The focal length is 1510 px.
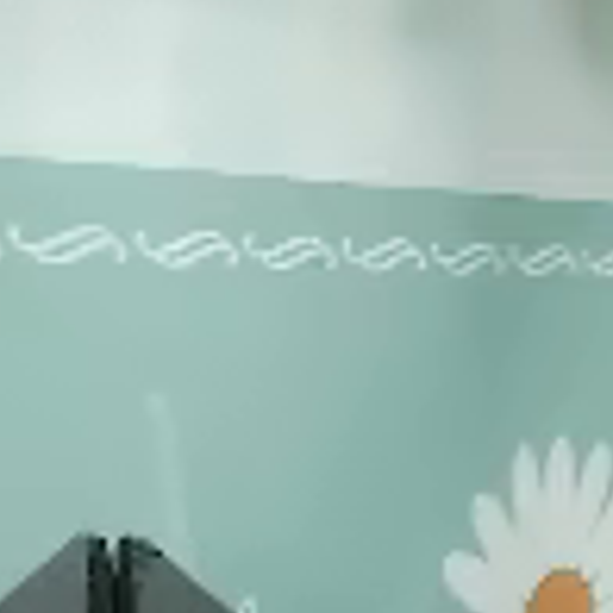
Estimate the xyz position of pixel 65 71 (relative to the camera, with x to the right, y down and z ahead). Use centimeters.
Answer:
(-5.4, -5.3, 33.8)

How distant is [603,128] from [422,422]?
119 mm

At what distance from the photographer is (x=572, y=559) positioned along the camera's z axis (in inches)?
18.74

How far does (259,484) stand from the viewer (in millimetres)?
383

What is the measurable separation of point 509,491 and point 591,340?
5.8 centimetres

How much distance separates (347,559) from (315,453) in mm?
32

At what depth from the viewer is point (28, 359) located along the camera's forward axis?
13.11 inches

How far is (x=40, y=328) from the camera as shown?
33.5 centimetres

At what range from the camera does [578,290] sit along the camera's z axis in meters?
0.474

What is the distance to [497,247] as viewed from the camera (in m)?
0.447

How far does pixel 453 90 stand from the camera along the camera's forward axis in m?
0.431

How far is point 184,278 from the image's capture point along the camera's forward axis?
0.364 m

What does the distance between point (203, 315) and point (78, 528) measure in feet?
0.202

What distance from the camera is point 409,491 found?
1.388ft

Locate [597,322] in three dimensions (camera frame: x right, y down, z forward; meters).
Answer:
(0.090, 0.005, 0.482)

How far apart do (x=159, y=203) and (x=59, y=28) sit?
49mm

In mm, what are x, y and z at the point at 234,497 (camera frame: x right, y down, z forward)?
(-18, 48, 377)

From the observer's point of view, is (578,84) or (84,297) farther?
(578,84)

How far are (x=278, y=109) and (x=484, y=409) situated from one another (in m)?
0.116

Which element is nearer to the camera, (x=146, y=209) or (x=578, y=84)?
(x=146, y=209)
